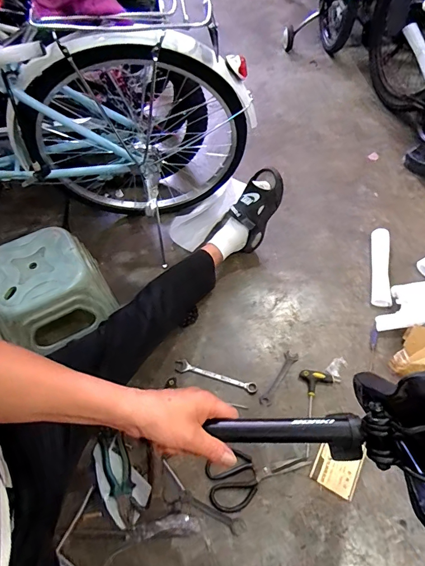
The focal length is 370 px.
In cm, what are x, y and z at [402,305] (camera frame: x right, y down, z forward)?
(51.9, 6.1, 102.3)

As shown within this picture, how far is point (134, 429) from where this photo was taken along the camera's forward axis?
432mm

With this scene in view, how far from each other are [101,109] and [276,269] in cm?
65.7

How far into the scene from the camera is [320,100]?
1.615 meters

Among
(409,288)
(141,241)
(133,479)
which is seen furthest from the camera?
(141,241)

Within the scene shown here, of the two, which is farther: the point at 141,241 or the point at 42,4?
the point at 141,241

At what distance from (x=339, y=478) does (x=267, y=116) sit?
4.308 ft

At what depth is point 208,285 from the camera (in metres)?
1.077

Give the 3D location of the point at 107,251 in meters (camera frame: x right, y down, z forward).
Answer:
(-0.341, -0.103, 1.200)

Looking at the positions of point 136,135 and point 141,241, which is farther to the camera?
point 141,241

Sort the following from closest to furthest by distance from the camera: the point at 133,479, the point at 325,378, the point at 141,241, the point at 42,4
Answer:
the point at 42,4 → the point at 133,479 → the point at 325,378 → the point at 141,241

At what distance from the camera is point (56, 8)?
67.1 centimetres

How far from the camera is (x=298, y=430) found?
43.7 centimetres

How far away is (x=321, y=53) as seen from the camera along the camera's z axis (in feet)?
5.851

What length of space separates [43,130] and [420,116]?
1260 millimetres

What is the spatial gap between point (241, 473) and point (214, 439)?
0.467 m

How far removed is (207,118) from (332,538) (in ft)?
3.310

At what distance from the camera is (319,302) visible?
106.9 centimetres

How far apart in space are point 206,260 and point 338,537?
692 millimetres

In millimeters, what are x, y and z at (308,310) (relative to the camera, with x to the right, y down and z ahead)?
(272, 78, 1060)

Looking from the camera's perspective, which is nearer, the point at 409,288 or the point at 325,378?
the point at 325,378

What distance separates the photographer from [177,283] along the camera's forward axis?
3.194 ft

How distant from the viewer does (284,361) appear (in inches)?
38.51
